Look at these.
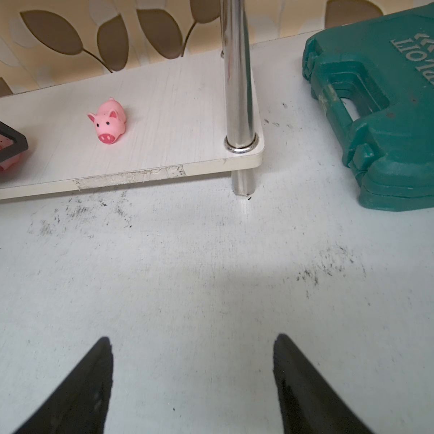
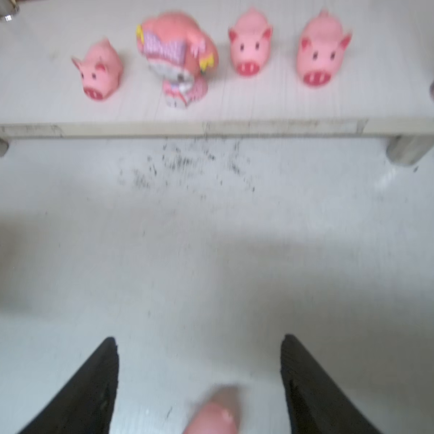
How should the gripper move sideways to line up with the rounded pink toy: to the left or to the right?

Right

